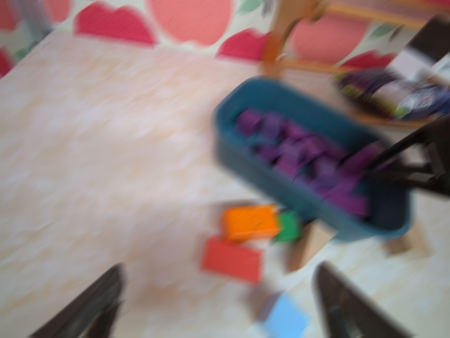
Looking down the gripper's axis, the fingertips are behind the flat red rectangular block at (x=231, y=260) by 6.9 cm.
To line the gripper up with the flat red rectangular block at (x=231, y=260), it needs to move 1.5 cm right.
